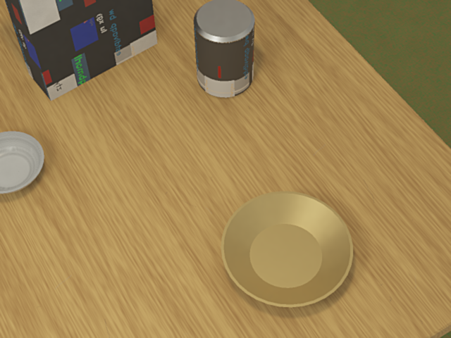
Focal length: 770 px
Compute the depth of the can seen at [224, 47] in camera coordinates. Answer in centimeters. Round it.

The depth is 92 cm.

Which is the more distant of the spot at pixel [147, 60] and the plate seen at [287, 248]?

The spot at pixel [147, 60] is further.

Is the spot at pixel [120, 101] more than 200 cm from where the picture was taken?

No.

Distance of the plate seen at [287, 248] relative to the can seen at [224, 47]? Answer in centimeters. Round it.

About 25 cm, straight-line.

